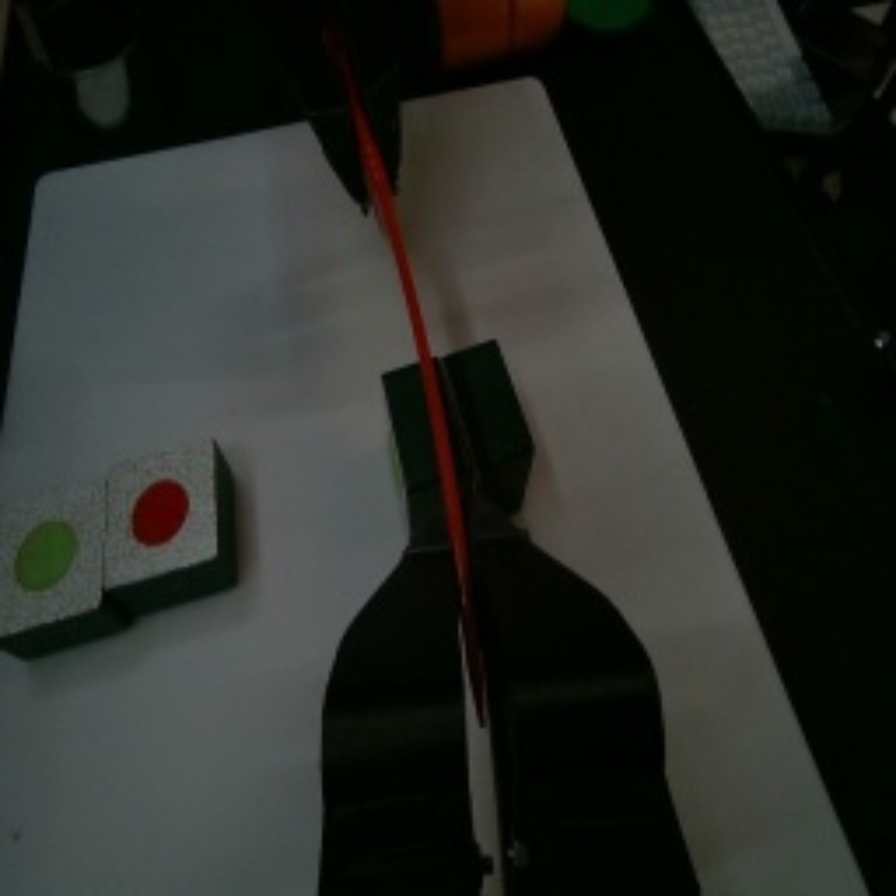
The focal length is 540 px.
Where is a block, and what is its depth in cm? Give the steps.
Position in the image: (169, 516)
Edges: (106, 528), (232, 528)
Apparent span = 232 - 106 = 126 px
Real span: about 3.9 cm
Distance = focal length * real span / apparent span = 540 * 3.9 / 126 = 16.7 cm
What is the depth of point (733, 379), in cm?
20.5
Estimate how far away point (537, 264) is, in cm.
21.8
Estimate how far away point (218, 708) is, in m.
0.16
